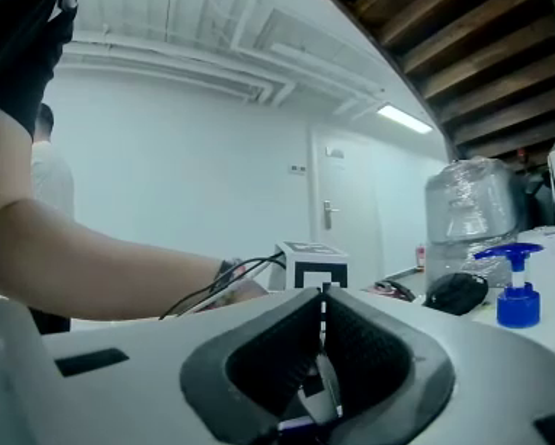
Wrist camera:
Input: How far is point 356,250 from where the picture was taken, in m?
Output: 2.51 metres
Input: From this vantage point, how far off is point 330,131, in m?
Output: 2.48 metres
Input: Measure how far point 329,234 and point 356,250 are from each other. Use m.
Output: 0.44 metres
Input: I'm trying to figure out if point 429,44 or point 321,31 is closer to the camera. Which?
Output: point 429,44
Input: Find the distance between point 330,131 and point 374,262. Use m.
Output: 1.75 metres
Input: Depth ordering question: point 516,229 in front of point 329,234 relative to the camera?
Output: yep
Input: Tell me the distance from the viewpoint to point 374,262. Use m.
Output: 2.60 metres
